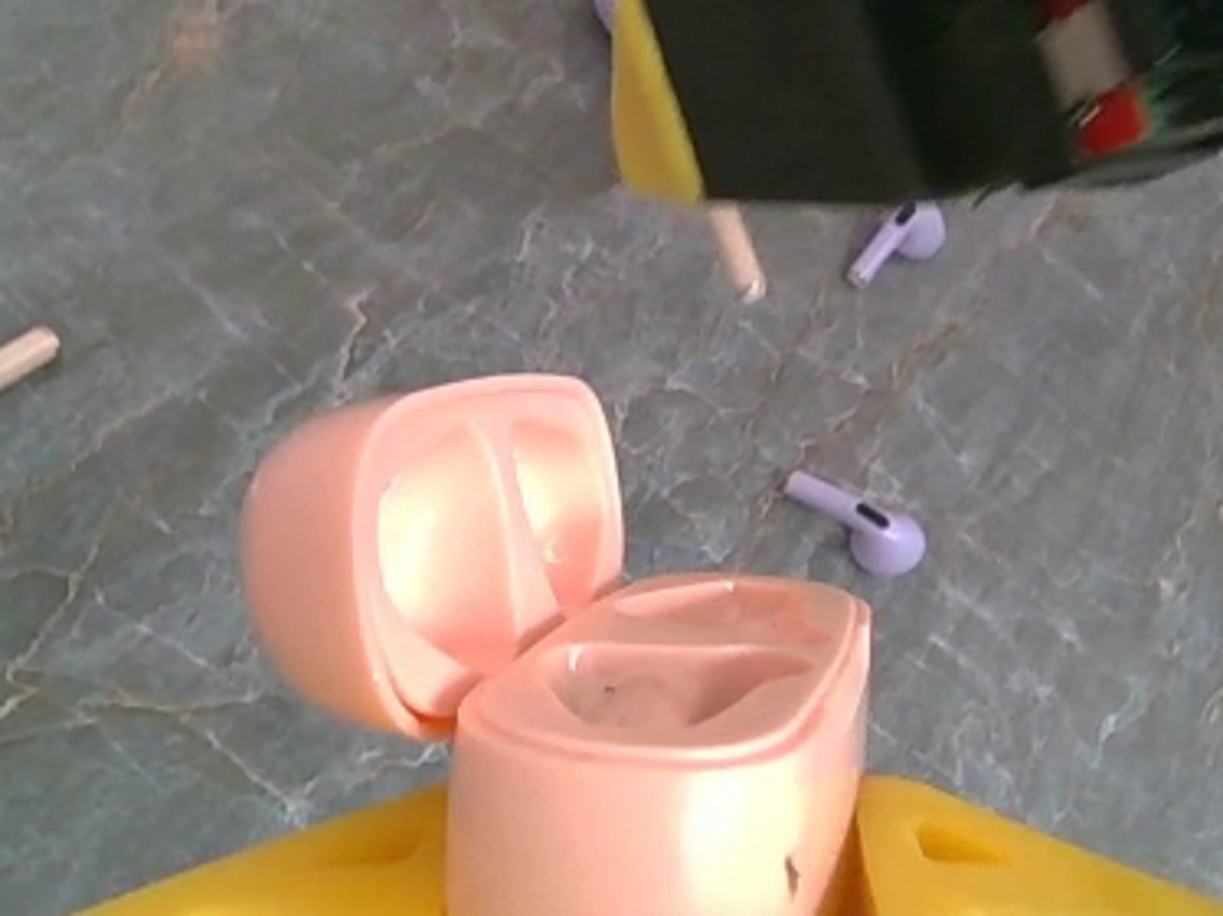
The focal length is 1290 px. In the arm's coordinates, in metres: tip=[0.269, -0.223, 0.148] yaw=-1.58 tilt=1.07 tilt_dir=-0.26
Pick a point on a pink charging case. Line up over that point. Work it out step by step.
Pink charging case: pixel (652, 862)
Spot straight below the gripper: (667, 845)
Error right in the picture ~ -0.013 m
Error up in the picture ~ -0.007 m
Picture right, in the arm's axes = (cos(yaw), sin(yaw)) = (cos(-1.58), sin(-1.58)) = (-0.009, -1.000)
Picture up, in the arm's axes = (-sin(yaw), cos(yaw)) = (1.000, -0.009)
Move = error right * picture right + error up * picture up = -0.013 * (-0.009, -1.000) + (-0.007) * (1.000, -0.009) = (-0.007, 0.013) m
Target = tip + move = (0.269, -0.223) + (-0.007, 0.013) = (0.262, -0.210) m
Length of the move = sqrt((-0.007)**2 + 0.013**2) = 0.015 m
Already lined up (within 0.02 m)? 0.015 < 0.02, so yes
